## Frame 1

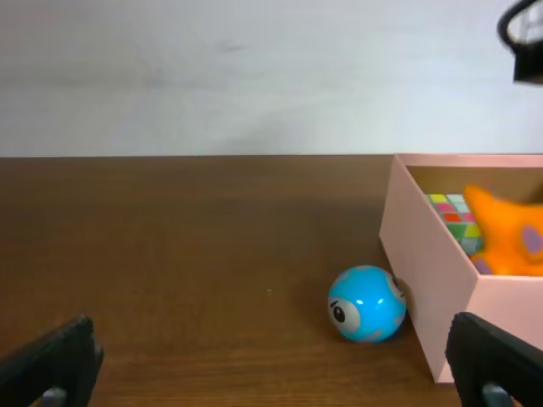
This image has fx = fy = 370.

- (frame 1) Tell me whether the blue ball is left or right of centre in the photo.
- right
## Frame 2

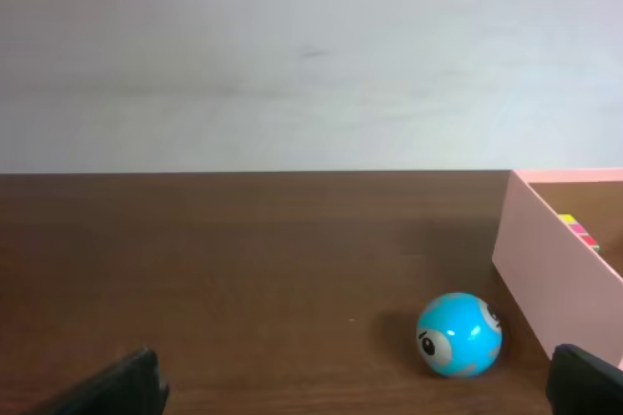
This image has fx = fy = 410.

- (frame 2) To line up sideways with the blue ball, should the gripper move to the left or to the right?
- right
